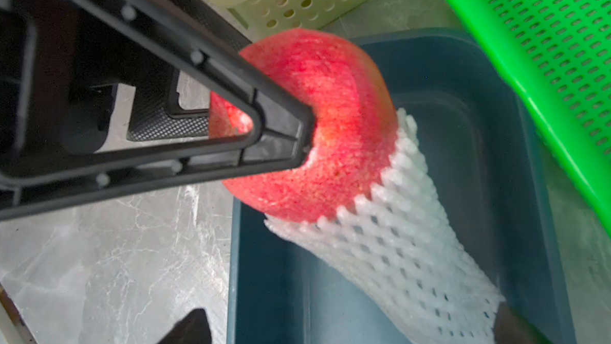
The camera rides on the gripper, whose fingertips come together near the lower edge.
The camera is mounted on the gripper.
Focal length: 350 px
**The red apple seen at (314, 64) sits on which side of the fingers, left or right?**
Left

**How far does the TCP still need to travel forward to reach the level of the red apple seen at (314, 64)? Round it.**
4 centimetres

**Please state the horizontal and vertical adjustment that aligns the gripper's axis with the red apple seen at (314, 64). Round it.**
Left by 1 centimetre, up by 6 centimetres

